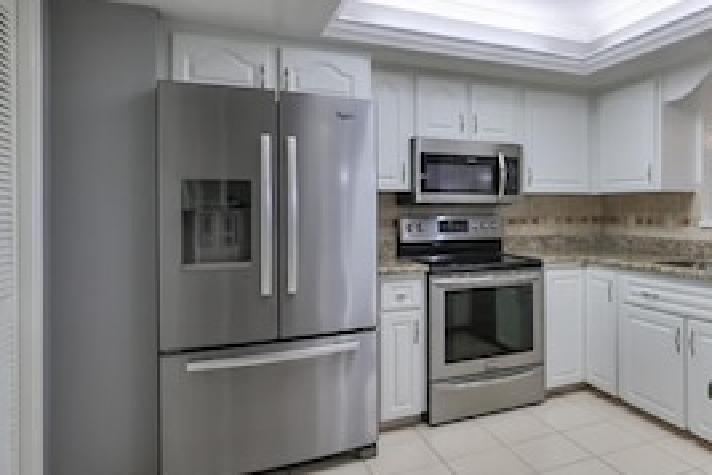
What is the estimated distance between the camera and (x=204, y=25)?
2.96m

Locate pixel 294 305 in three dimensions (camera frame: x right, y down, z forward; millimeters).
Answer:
(-200, 289, 2799)

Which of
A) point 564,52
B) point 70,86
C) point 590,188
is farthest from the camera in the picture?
point 590,188

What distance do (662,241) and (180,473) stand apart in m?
2.87

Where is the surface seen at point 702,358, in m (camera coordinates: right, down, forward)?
(1.67, 0.59, 2.49)

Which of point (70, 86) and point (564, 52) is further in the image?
point (564, 52)

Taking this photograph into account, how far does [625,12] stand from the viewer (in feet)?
9.41

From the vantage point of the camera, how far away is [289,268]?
277cm

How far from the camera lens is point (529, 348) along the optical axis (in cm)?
331

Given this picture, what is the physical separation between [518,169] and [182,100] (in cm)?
190

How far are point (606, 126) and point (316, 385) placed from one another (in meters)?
2.44

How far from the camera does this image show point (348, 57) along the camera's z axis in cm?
309

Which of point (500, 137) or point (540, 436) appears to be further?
point (500, 137)

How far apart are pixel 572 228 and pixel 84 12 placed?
3.04 m

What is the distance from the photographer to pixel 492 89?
3.57 meters

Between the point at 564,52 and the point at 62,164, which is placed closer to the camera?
the point at 62,164

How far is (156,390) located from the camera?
2.81m

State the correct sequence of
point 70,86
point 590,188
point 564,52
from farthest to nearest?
1. point 590,188
2. point 564,52
3. point 70,86

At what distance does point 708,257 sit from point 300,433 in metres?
2.41

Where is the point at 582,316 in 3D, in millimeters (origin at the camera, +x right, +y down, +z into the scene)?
(1445, 496, 3456)

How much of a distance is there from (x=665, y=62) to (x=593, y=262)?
1278 millimetres

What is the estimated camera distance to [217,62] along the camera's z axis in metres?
3.00

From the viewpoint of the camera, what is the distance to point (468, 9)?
3048 millimetres
